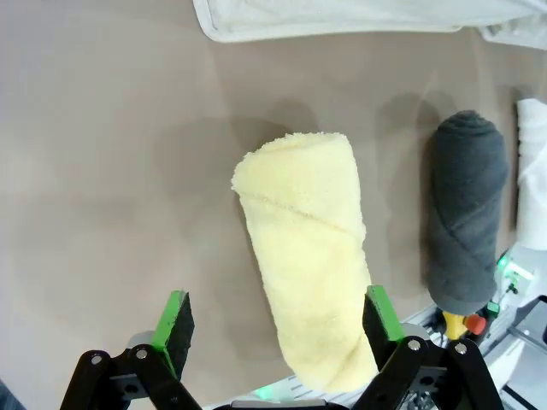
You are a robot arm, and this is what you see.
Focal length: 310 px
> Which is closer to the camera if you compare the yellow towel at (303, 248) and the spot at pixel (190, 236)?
Going with the yellow towel at (303, 248).
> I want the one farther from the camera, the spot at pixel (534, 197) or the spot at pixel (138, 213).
The spot at pixel (534, 197), by depth.
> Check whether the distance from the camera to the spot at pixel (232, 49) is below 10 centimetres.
No
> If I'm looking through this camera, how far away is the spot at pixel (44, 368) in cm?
It's 20.2 centimetres away.
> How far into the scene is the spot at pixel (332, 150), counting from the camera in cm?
It's roughly 17.9 centimetres from the lens.
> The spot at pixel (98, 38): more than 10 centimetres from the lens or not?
Yes
